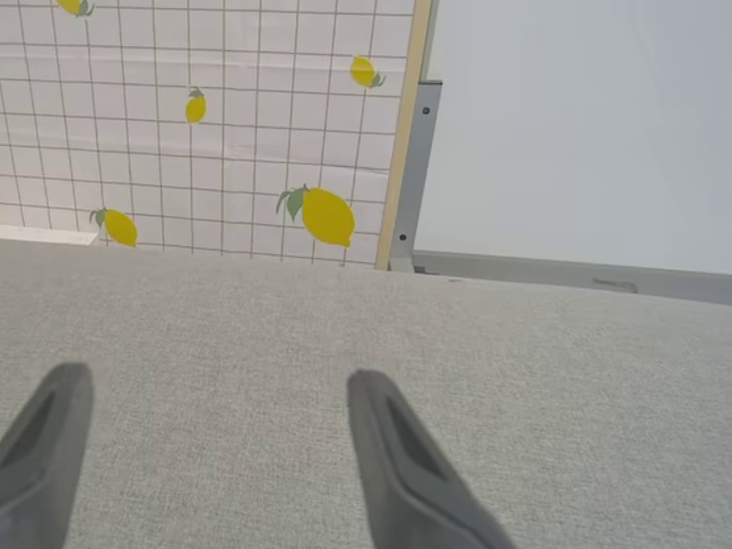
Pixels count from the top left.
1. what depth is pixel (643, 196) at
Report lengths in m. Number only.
1.184
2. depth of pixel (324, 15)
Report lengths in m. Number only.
0.887
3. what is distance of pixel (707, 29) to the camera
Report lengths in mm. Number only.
1074
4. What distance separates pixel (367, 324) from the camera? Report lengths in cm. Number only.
43.2
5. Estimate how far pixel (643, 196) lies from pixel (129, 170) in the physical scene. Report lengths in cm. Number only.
81.6
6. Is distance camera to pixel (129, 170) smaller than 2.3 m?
Yes.
